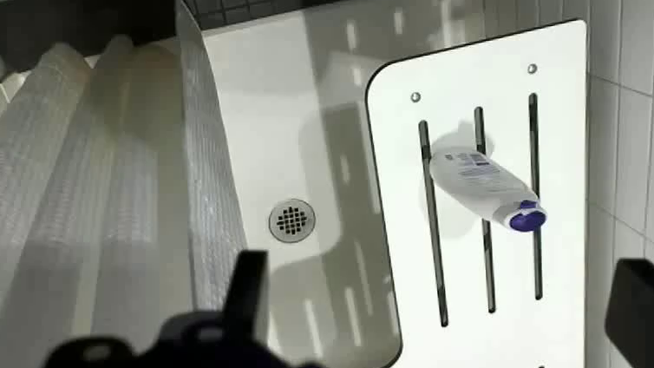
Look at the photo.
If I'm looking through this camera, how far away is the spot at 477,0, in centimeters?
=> It's about 131.9 centimeters away.
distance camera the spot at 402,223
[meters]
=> Depth: 0.983 meters.
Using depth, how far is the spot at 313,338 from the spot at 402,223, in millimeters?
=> My estimate is 628 millimeters.
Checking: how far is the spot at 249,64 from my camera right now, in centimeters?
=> Its depth is about 125.3 centimeters.
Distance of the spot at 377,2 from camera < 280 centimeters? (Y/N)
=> Y
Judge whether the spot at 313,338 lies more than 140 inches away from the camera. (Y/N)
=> N
